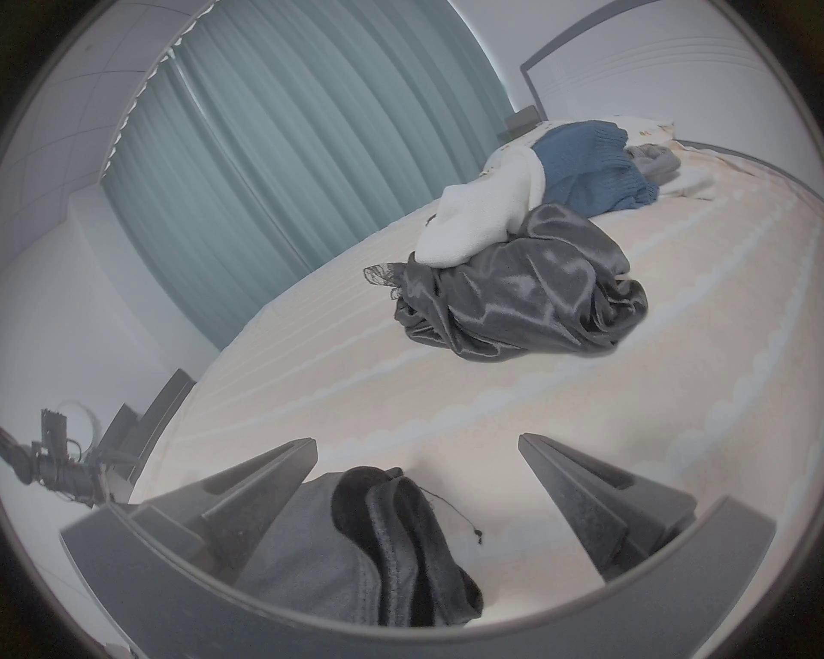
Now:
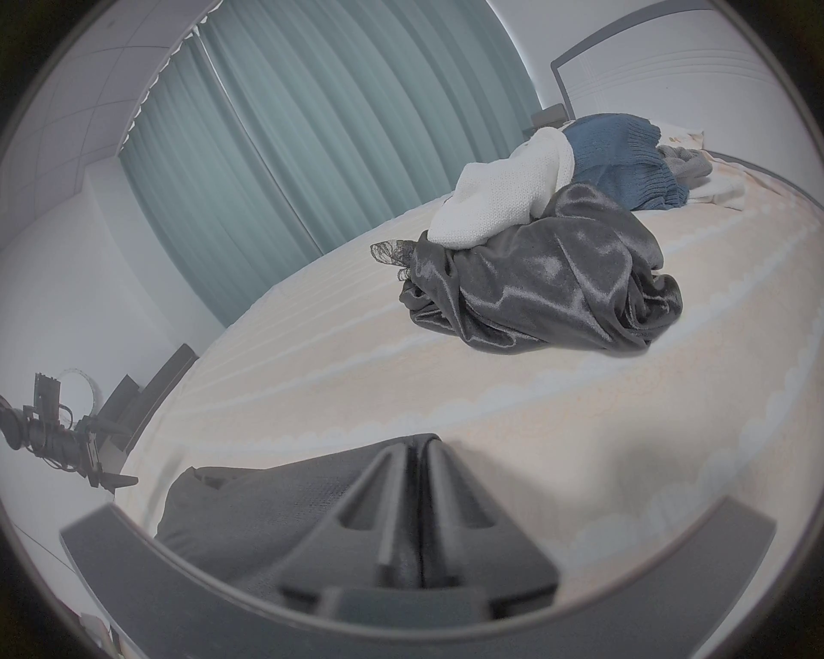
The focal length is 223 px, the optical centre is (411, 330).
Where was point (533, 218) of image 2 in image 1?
[510, 234]
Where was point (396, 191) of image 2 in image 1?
[377, 202]
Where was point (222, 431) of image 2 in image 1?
[235, 454]
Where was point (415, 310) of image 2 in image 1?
[409, 327]
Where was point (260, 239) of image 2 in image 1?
[248, 259]
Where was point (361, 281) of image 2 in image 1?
[354, 299]
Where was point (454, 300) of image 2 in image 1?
[444, 317]
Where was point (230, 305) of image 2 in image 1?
[223, 327]
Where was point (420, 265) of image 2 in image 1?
[411, 286]
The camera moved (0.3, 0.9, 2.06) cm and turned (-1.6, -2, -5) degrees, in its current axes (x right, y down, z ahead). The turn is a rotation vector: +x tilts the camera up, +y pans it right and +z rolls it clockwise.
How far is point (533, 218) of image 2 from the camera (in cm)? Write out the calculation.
Match in image 1: (510, 234)
Lens distortion: too large to triangulate
Depth ≈ 15.7 cm
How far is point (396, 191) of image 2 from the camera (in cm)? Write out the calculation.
Match in image 1: (377, 202)
Lens distortion: too large to triangulate
Depth ≈ 124.1 cm
